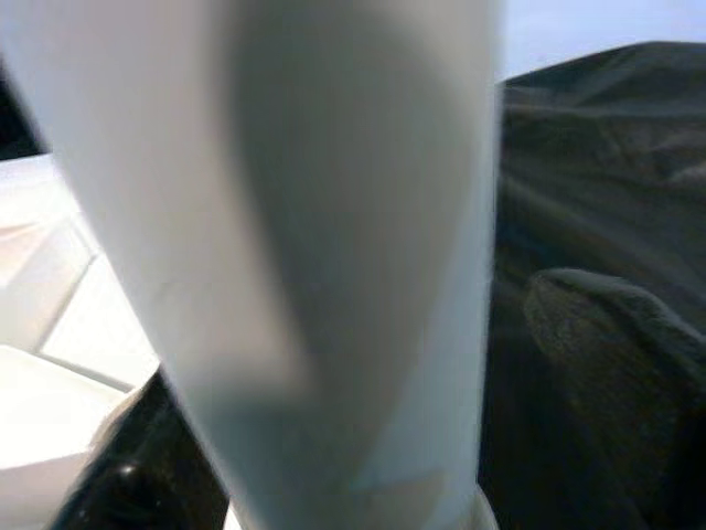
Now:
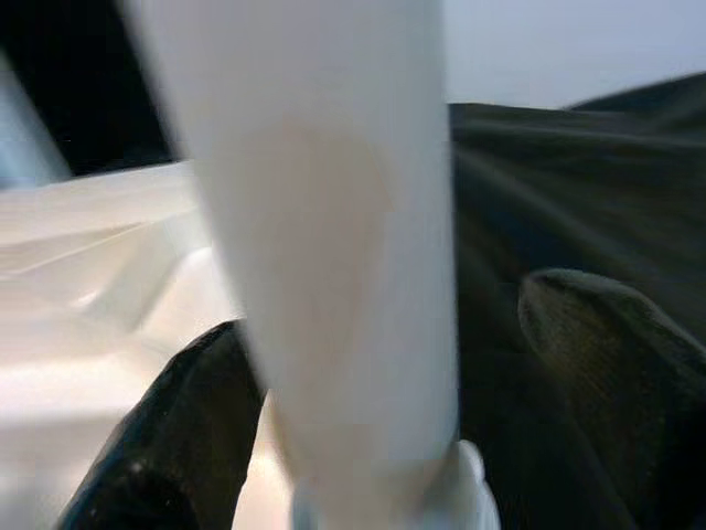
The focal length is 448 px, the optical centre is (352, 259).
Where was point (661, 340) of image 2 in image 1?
on the gripper
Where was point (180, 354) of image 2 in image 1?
on the gripper
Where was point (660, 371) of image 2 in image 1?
on the gripper
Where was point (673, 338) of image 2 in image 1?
on the gripper
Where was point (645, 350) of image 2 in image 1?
on the gripper
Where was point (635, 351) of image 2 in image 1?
on the gripper
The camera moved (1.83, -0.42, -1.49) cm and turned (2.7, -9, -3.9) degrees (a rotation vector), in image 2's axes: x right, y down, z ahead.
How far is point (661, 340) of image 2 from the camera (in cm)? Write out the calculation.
Same point in image 1: it moves with the camera, so can't triangulate
Estimated depth: about 6.5 cm
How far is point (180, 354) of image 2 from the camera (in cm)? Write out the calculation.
Same point in image 1: it moves with the camera, so can't triangulate
Estimated depth: about 7.7 cm
